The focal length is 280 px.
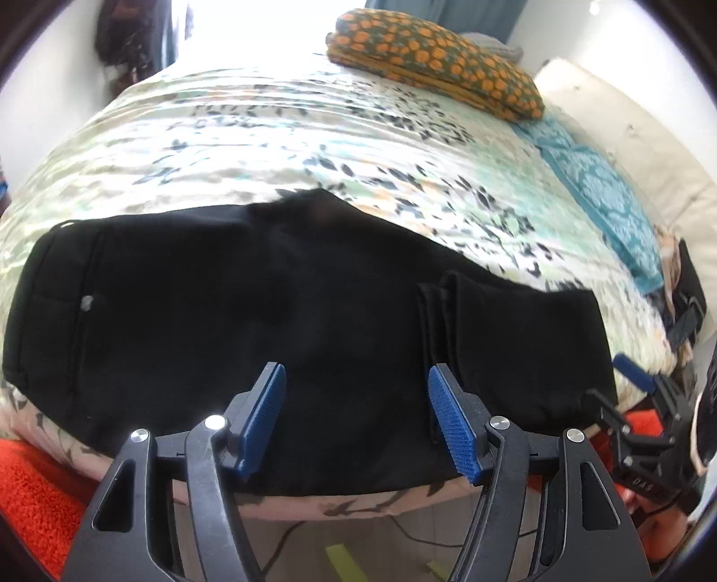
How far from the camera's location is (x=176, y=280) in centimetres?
16.5

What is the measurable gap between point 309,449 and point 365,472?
1.48 inches

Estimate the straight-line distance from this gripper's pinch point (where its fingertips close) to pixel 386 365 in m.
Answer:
0.07

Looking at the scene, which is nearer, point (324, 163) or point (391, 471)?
point (391, 471)

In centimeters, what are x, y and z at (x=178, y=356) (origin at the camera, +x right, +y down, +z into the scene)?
(-11.5, 3.9, 15.2)

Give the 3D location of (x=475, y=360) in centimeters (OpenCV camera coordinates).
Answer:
(9.2, 4.9, 19.2)

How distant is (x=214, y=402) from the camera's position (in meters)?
0.14

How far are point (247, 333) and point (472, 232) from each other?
297 mm

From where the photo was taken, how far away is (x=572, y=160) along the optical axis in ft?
2.36

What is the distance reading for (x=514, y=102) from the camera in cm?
80.4

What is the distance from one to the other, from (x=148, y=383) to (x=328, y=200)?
0.696 ft

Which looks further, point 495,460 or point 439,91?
point 439,91

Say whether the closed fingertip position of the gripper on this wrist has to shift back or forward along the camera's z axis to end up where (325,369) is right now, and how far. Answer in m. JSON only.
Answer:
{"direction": "forward", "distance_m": 0.047}

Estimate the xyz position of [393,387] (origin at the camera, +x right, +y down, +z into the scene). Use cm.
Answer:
(2.6, 6.3, 18.3)

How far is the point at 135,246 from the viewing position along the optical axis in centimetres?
15.6

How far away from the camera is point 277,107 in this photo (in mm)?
413

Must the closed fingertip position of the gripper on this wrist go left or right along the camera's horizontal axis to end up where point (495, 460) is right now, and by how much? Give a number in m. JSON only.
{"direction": "right", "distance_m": 0.040}

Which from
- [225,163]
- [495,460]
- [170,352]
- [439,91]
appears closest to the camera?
[495,460]

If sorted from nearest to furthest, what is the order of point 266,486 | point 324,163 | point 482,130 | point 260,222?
point 266,486 < point 260,222 < point 324,163 < point 482,130

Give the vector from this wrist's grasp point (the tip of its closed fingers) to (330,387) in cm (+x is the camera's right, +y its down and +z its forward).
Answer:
(-1.6, 2.4, 4.1)

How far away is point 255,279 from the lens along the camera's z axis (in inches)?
7.57

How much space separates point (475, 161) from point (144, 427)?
686 mm

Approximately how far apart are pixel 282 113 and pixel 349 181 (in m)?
0.24

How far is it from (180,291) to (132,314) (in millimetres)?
40

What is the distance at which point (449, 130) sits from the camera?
2.031 ft

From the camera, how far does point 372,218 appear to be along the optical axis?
0.25 meters

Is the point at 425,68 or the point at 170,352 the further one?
the point at 425,68
